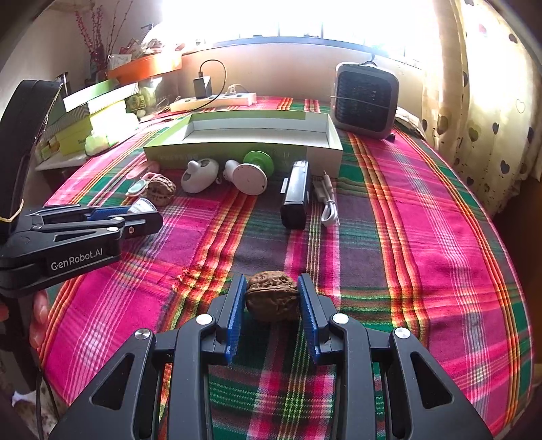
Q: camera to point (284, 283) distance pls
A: 109 millimeters
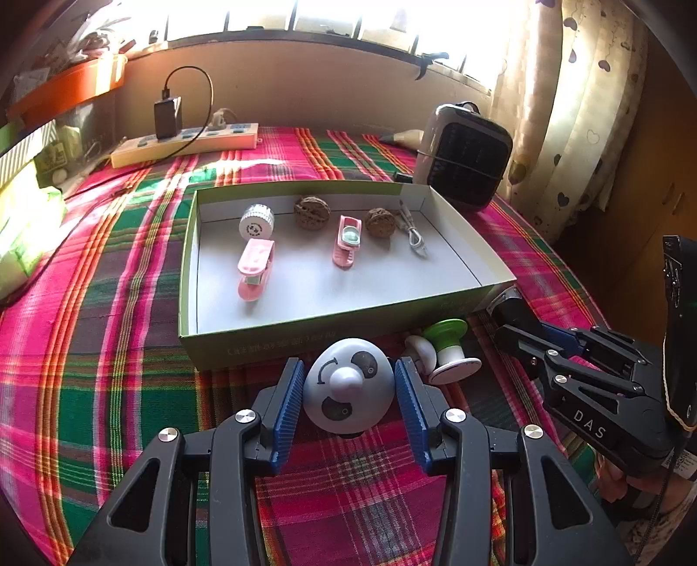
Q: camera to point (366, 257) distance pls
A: 221 millimeters
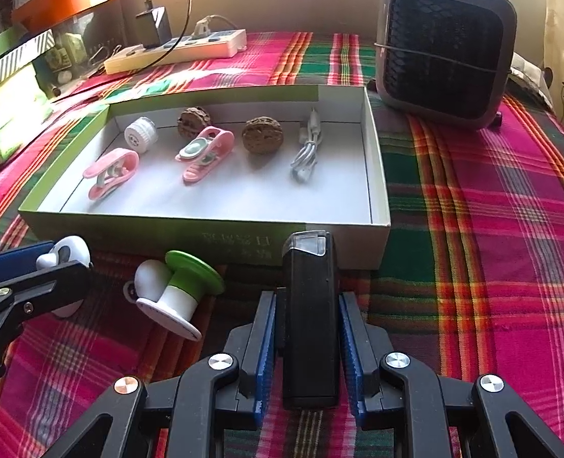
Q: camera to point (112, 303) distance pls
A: 158 millimeters
